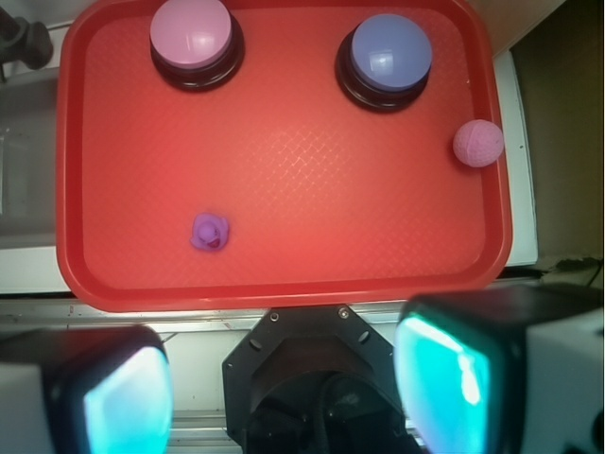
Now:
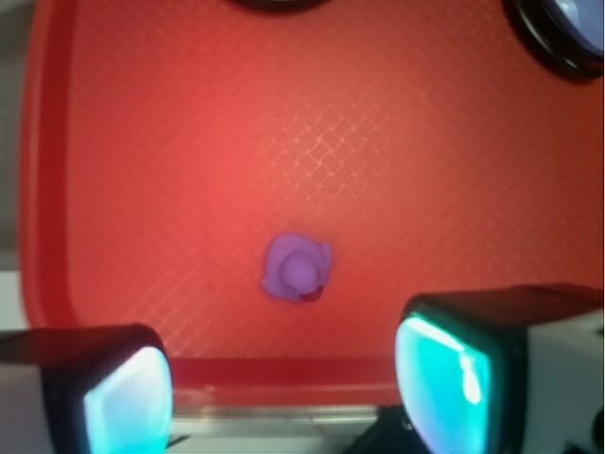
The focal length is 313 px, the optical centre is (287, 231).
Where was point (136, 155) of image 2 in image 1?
[121, 174]
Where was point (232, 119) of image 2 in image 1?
[174, 152]
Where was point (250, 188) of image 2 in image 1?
[184, 190]
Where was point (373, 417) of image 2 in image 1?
[259, 319]
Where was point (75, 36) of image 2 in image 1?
[84, 107]
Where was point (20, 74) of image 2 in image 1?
[51, 128]
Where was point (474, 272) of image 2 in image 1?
[315, 233]
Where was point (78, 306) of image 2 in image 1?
[89, 261]
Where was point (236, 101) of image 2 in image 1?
[176, 142]
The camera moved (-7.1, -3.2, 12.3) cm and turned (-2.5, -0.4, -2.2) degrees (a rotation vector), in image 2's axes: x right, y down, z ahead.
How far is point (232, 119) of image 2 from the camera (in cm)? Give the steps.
Match in image 1: (174, 152)
Lens distortion: small
Without the rotation = (174, 152) rotated by (2.5, 0.4, 2.2) degrees = (178, 133)
Shift in x = 178 − 232 = -54 px
Pixels from centre = 178 − 287 = -109 px
Depth = (focal length × move right − pixels from centre × move ahead) / shift = (313 × (-7.1) − (-109) × 12.3) / (-54) = (-2222.3 − (-1340.7)) / (-54) = -881.6 / (-54) = 16.3 cm
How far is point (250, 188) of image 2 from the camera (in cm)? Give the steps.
Match in image 1: (184, 190)
Lens distortion: small
Without the rotation = (184, 190) rotated by (2.5, 0.4, 2.2) degrees = (188, 172)
Shift in x = 188 − 250 = -62 px
Pixels from centre = 188 − 287 = -99 px
Depth = (focal length × move right − pixels from centre × move ahead) / shift = (313 × (-7.1) − (-99) × 12.3) / (-62) = (-2222.3 − (-1217.7)) / (-62) = -1004.6 / (-62) = 16.2 cm
